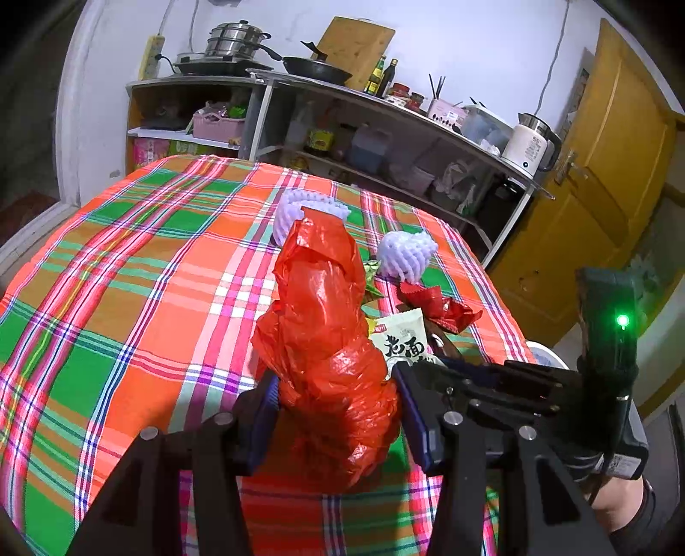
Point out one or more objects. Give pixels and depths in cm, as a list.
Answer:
- red wrapper [441, 303]: 23.2 cm
- beige wrapper [403, 343]: 20.1 cm
- crumpled red plastic bag [325, 343]: 9.1 cm

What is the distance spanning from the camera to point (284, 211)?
220mm

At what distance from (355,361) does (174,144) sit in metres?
1.26

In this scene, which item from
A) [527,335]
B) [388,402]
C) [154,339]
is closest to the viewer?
[388,402]

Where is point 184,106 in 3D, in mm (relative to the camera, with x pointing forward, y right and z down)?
(774, -687, -852)

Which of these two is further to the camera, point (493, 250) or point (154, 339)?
point (493, 250)

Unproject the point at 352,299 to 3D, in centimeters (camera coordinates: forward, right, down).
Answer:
(10.1, 0.5, 0.0)

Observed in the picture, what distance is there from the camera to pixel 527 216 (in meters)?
0.89

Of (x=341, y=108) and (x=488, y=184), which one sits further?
(x=488, y=184)

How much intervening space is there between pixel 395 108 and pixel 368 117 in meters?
0.40

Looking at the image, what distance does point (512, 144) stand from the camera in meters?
0.67

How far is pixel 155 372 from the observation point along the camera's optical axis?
0.12 m

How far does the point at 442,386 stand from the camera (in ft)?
0.51

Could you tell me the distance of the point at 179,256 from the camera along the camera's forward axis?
0.644 feet

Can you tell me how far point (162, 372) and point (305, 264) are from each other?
113mm

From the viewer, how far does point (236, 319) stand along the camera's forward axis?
175 mm

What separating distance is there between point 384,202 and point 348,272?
15.11 inches

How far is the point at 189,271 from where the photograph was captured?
0.617ft
